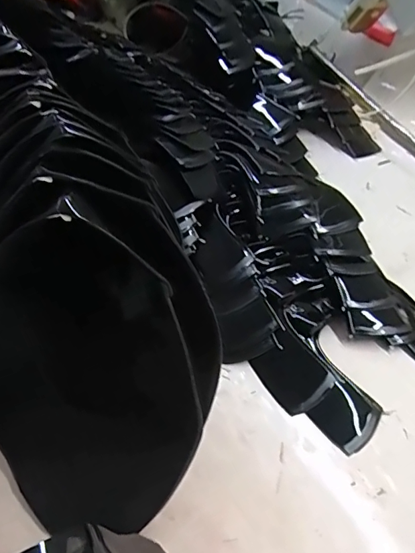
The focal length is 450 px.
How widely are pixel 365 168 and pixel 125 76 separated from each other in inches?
12.96

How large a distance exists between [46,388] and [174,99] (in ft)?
1.244

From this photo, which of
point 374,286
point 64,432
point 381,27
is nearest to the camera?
point 64,432

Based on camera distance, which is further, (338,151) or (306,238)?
(338,151)

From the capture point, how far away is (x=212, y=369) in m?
0.302

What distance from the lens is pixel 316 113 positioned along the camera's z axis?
0.671 m

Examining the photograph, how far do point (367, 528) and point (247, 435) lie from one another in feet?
0.339

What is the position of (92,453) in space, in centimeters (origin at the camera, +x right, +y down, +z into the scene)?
(-7.9, 12.2, 29.0)

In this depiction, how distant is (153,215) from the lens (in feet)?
0.954

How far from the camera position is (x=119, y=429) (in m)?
0.299

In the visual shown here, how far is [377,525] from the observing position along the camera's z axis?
12.49 inches

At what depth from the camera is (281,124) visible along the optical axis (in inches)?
24.40

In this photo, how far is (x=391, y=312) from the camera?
44.3 cm

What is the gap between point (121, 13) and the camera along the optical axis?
77.5 cm

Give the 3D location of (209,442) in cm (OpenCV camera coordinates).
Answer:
(0.1, 13.1, 34.1)

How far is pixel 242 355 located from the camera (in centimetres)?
39.8

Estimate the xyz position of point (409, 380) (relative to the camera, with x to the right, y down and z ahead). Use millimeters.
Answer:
(176, 94, 410)

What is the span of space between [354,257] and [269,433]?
200mm

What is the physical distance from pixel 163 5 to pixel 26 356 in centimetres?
68.2

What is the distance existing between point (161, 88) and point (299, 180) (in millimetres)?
195

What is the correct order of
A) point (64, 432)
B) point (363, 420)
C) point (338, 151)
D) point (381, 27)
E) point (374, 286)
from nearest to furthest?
point (64, 432), point (363, 420), point (374, 286), point (338, 151), point (381, 27)

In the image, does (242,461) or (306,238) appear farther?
(306,238)
